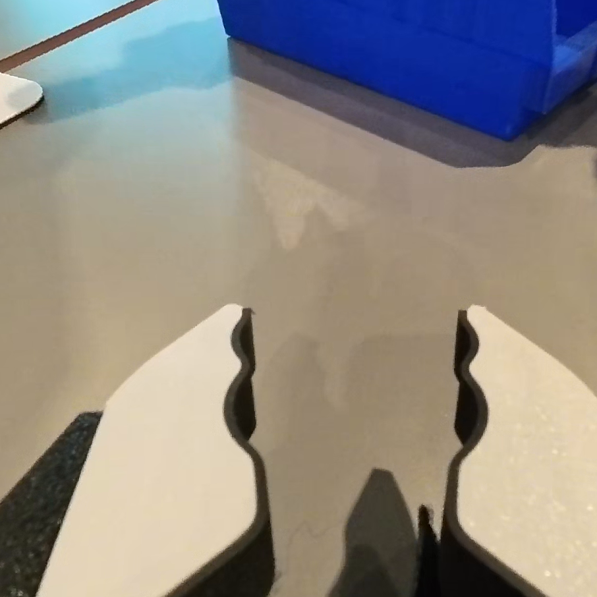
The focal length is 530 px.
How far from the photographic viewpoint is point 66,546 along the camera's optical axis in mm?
70

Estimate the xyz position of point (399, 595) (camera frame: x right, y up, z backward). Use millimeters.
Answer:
(31, -89, -147)

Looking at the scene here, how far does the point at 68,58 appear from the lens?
446 mm

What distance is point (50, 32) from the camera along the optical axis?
0.488 metres

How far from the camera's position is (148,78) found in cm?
41.7

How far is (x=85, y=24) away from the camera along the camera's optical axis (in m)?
0.501

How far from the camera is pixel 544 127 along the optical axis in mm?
337

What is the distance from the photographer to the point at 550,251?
0.826 feet

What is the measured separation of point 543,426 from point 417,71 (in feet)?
1.016

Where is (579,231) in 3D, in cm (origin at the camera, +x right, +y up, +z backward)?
(14.6, 3.3, -26.1)

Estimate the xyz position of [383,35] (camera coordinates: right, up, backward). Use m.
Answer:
(0.058, 0.163, -0.348)

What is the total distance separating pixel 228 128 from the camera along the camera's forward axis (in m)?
0.358

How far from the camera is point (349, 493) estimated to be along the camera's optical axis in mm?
172
